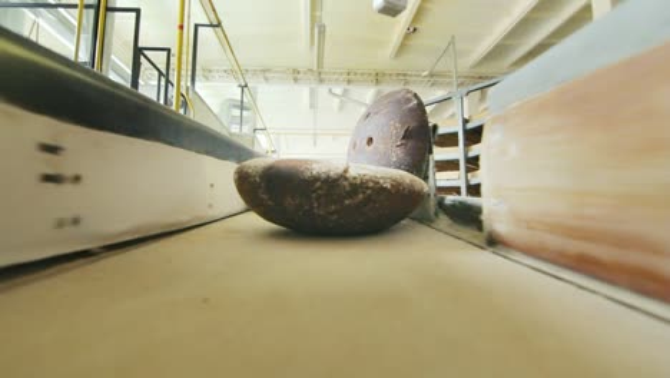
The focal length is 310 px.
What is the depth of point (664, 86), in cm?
76.1
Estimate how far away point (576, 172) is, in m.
0.874
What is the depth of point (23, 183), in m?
0.862
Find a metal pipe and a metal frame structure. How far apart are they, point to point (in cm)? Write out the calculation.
Metal pipe: at (136, 52), depth ≈ 222.3 cm
Metal frame structure: at (463, 125), depth ≈ 240.1 cm
Difference across the image ≈ 247.7 cm
Depth difference = 240.1 − 222.3 = 17.8 cm
Distance = √(difference across the image² + depth difference²) = √(247.7² + 17.8²) = 248.3 cm
